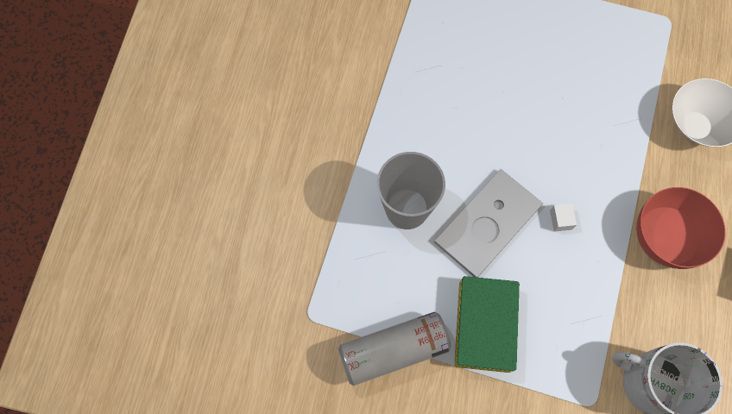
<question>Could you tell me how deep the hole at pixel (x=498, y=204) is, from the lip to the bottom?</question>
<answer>0.007 m</answer>
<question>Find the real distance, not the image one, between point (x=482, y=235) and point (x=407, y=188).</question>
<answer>0.122 m</answer>
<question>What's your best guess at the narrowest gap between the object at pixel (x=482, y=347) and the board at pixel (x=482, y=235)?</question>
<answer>0.005 m</answer>
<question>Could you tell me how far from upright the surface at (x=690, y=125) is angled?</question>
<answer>90 degrees</answer>
